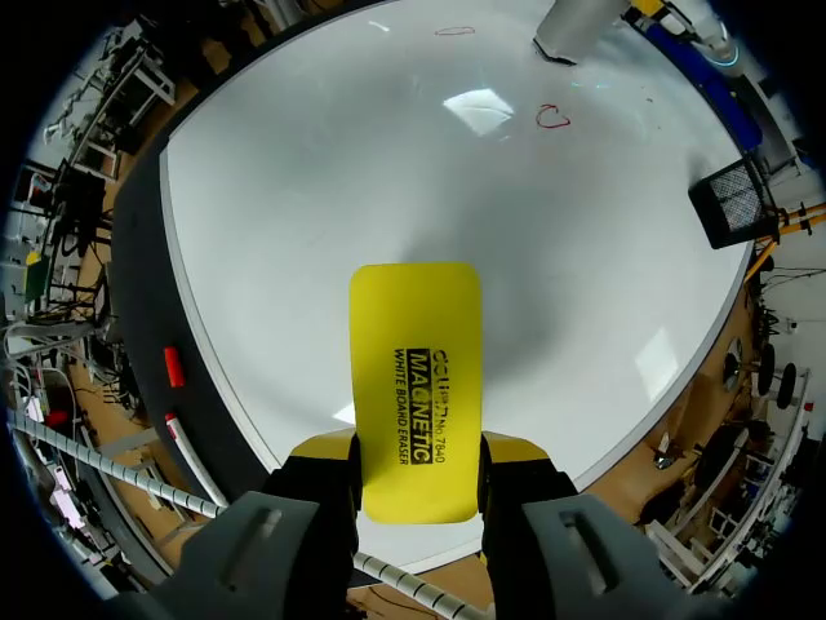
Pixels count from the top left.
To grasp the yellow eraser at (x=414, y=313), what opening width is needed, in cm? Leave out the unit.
4.3
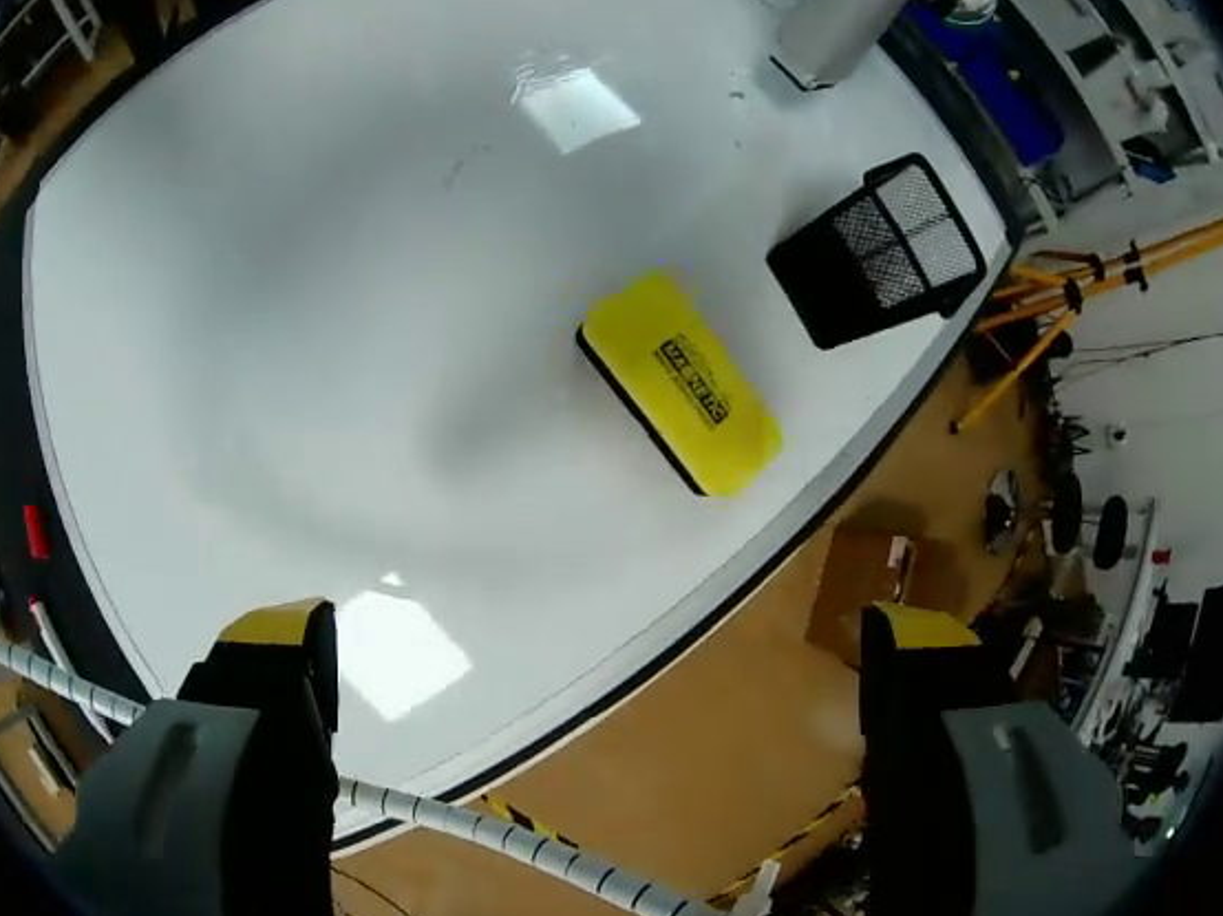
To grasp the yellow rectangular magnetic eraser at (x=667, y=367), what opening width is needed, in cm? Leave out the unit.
5.3
